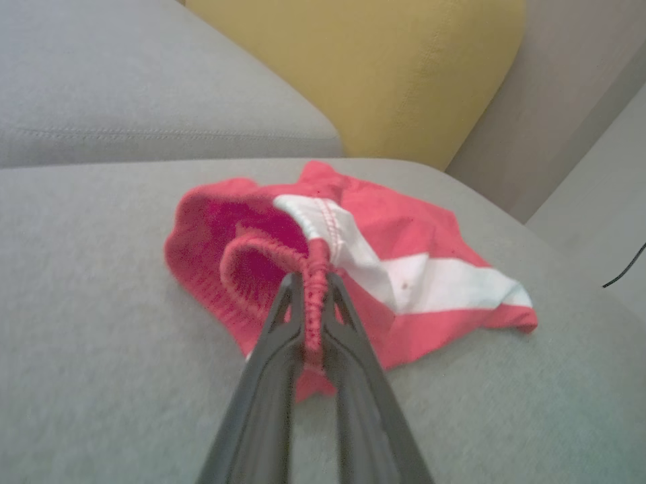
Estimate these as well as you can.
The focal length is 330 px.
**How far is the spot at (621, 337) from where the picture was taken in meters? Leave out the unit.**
0.360

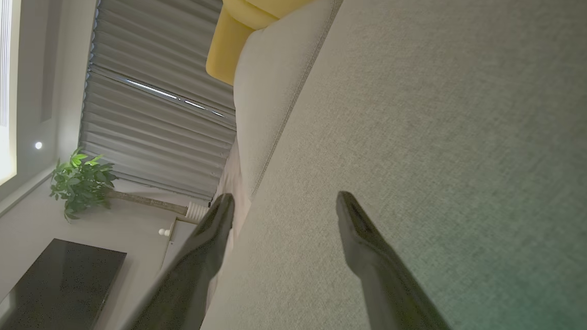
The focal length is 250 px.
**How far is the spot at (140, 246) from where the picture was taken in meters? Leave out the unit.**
2.846

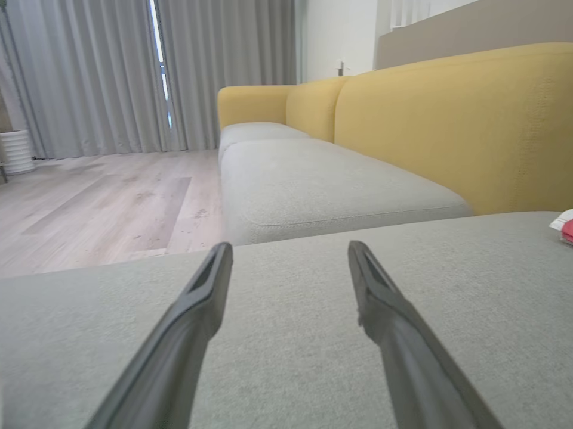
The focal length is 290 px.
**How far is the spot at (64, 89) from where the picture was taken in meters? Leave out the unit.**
3.047

